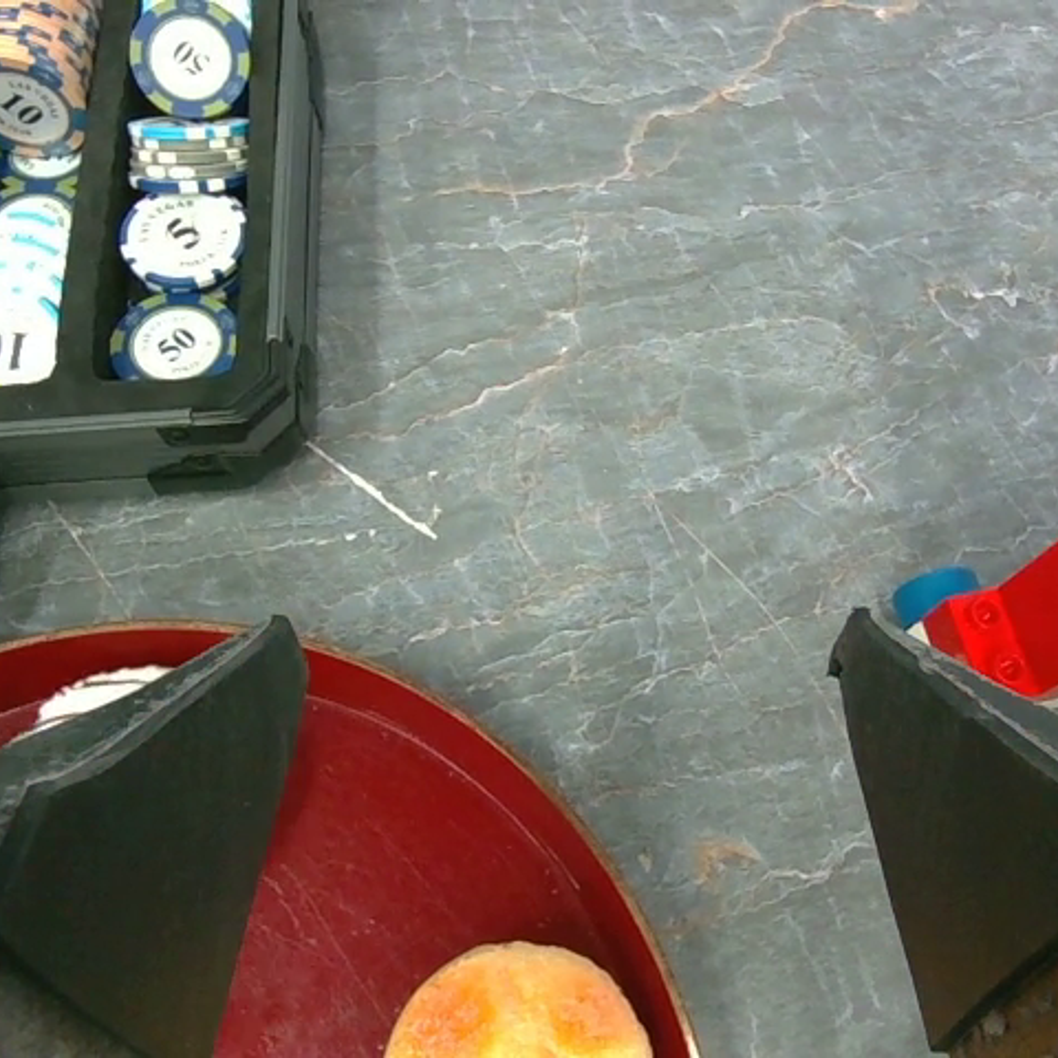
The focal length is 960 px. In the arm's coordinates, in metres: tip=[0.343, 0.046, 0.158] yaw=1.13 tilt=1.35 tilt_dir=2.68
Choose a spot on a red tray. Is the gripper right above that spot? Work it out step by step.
Red tray: at (430, 860)
Spot straight below the gripper: (548, 791)
Gap right in the image ≈ -0.032 m
Gap up in the image ≈ -0.016 m
Image right, in the arm's axes = (cos(yaw), sin(yaw)) = (cos(1.13), sin(1.13)) = (0.427, 0.904)
Image up, in the arm's axes = (-sin(yaw), cos(yaw)) = (-0.904, 0.427)
Move = gap right × image right + gap up × image up = -0.032 × (0.427, 0.904) + (-0.016) × (-0.904, 0.427) = (0.001, -0.036) m
New position = tip + move = (0.343, 0.046) + (0.001, -0.036) = (0.344, 0.010) m
Length of the move = √(0.001² + (-0.036)²) = 0.036 m
Lined up (within 0.02 m)? 0.036 ≥ 0.02, so no
